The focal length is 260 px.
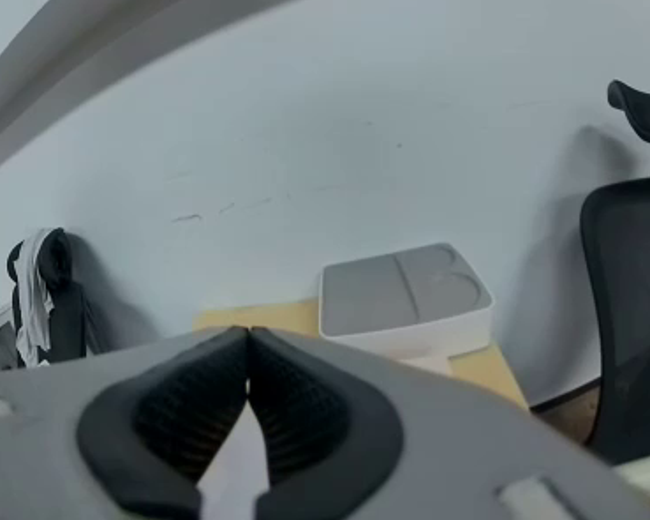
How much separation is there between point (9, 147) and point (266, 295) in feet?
3.312

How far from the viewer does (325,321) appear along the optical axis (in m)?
0.439

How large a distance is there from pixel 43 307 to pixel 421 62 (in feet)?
3.634

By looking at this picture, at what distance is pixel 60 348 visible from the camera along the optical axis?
1.632ft

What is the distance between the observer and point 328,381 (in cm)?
7.4

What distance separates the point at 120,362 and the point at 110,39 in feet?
2.319

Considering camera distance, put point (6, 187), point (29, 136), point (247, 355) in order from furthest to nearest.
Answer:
point (6, 187) → point (29, 136) → point (247, 355)

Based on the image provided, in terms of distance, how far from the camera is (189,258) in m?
0.591

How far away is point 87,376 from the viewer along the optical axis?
53 mm

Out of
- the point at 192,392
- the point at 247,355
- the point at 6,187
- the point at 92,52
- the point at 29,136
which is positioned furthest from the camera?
the point at 6,187

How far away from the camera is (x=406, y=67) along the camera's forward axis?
40.1 centimetres

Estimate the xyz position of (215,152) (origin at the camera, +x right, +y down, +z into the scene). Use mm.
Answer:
(-214, -212, 469)

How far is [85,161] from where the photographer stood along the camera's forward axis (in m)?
0.470

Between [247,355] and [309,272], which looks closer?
[247,355]

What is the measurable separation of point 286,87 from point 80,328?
2.453ft

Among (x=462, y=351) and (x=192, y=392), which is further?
(x=462, y=351)

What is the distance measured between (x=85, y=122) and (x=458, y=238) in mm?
918

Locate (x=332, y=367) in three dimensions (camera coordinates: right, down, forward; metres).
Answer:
(0.003, 0.032, 0.081)

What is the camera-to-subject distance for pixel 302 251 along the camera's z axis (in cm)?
57.2

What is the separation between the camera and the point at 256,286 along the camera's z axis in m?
0.621

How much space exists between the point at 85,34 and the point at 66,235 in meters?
0.611

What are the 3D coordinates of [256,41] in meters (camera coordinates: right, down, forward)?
(-0.105, -0.393, 0.367)

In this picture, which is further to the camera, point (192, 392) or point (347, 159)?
point (347, 159)
